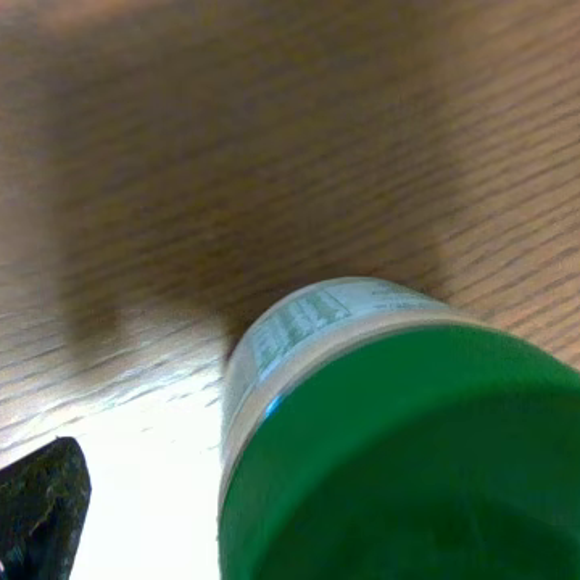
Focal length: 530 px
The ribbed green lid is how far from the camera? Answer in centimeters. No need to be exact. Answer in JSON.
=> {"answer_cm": 6}
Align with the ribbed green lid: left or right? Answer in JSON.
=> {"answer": "right"}
